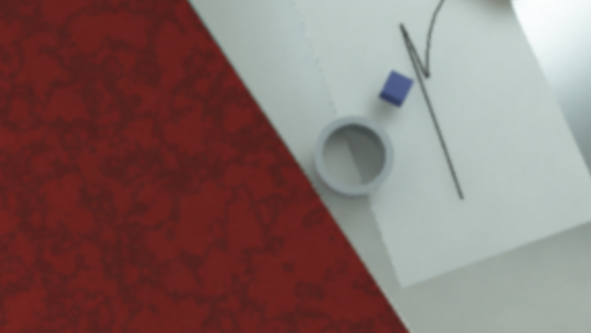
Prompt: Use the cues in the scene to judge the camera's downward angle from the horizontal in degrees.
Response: Around 81 deg.

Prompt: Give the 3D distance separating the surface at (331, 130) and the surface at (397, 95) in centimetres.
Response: Around 10 centimeters.

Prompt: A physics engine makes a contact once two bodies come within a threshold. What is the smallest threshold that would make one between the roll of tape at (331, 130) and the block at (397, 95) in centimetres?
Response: Around 4 centimeters.

